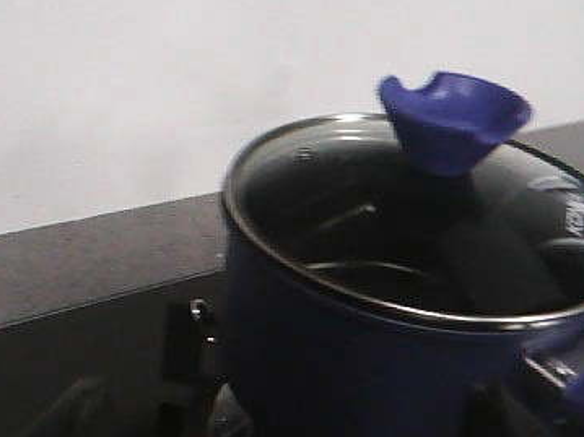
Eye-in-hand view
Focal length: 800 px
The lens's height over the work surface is 31.2 centimetres.
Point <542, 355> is 14.1 centimetres above the work surface.
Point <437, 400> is 11.8 centimetres above the work surface.
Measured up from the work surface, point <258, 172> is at 15.1 centimetres.
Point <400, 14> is 13.0 centimetres above the work surface.
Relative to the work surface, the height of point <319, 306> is 14.3 centimetres.
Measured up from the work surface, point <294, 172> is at 15.4 centimetres.
